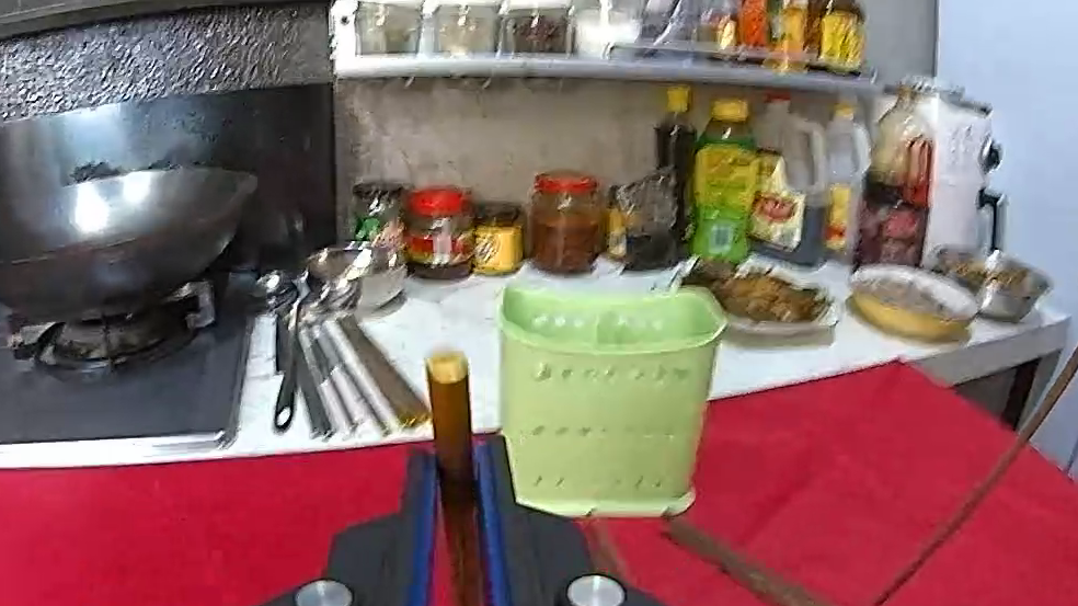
Camera-to-brown chopstick range? Answer in millimeters. About 109 mm
Camera-to-green holder range? Answer in millimeters. About 410 mm
What does the green holder measure across? Answer in millimeters. About 134 mm
Can you estimate how far the brown chopstick seen at column 453, row 433 is from the green holder seen at column 610, row 407? Answer in millimeters. About 320 mm
